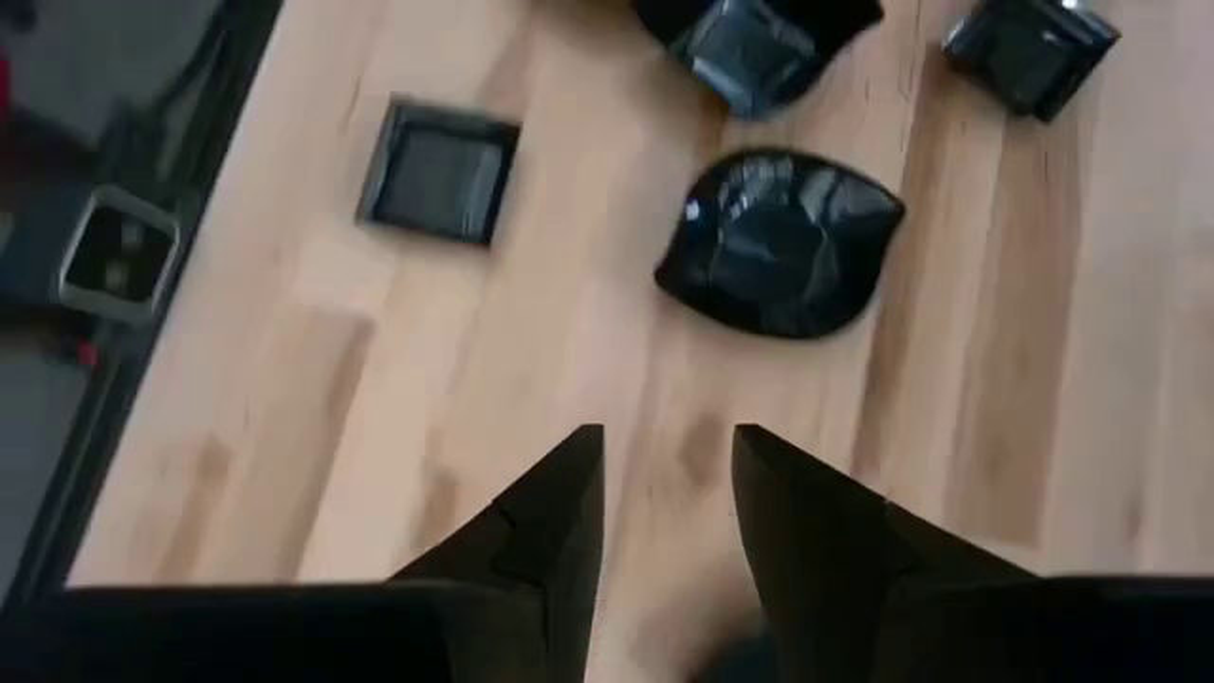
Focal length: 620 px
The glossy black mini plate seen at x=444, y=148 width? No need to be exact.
about 60 millimetres

